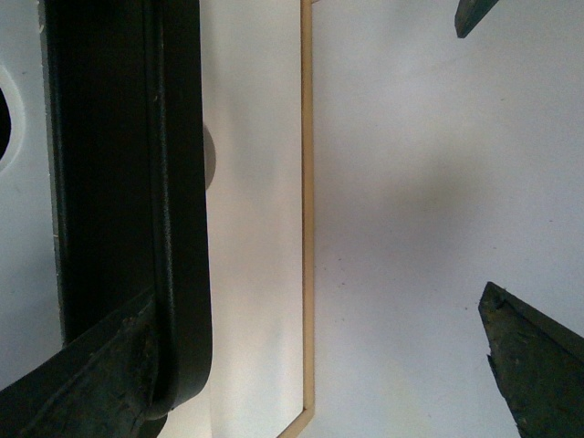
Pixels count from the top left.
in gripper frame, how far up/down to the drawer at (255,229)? Move the gripper 3.2 centimeters down.
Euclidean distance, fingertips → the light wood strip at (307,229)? 13.9 centimeters away.
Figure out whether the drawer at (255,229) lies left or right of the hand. That's left.
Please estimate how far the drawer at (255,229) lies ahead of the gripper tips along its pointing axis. It's 8.6 centimeters.
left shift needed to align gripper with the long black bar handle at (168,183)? Yes
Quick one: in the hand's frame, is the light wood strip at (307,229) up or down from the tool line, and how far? Move the gripper 5.6 centimeters down.
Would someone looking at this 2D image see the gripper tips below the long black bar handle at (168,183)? Yes.
